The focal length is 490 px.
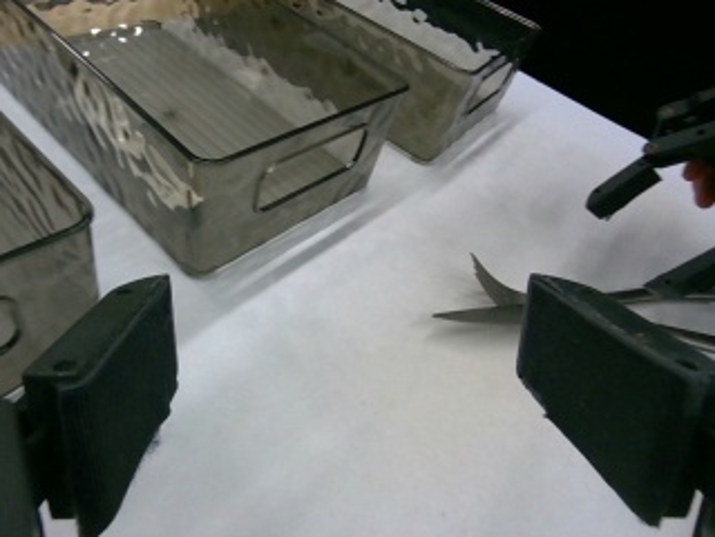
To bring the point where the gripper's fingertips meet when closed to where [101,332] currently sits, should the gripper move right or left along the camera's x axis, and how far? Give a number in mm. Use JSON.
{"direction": "left", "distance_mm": 37}

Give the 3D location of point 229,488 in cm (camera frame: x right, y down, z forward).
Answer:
(-5.1, 8.7, 18.6)

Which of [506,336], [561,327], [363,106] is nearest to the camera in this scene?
[561,327]

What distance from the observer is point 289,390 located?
8.71 inches

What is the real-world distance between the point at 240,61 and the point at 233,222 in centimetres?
19.5

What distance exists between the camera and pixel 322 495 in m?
0.195

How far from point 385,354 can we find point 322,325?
0.035m

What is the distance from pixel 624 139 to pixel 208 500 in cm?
50.5

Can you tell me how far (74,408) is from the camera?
0.194 feet

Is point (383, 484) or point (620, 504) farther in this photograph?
point (620, 504)

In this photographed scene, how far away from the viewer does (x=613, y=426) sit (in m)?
0.080

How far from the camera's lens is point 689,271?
0.895 ft

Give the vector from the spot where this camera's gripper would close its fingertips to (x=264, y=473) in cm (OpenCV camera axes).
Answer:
(-3.6, 7.6, 8.0)

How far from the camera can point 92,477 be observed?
0.207ft

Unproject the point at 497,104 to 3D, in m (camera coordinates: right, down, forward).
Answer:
(0.126, -0.150, 0.455)

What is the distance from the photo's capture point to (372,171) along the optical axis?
1.076ft

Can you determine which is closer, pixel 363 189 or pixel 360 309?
pixel 360 309

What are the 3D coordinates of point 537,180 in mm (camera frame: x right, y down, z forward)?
(145, -72, 409)

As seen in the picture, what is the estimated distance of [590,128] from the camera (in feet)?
1.653

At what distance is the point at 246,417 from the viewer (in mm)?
207

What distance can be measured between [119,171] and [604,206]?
0.292 meters

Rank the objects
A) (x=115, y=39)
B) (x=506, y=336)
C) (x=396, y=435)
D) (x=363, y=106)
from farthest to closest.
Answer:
(x=115, y=39)
(x=506, y=336)
(x=363, y=106)
(x=396, y=435)

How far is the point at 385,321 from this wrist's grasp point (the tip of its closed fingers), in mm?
154

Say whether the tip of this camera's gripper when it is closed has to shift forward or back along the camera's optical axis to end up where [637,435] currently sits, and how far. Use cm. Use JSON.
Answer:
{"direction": "back", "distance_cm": 3.8}

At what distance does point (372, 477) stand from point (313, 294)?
99 mm

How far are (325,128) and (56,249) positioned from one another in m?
0.137

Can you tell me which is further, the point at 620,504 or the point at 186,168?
the point at 620,504
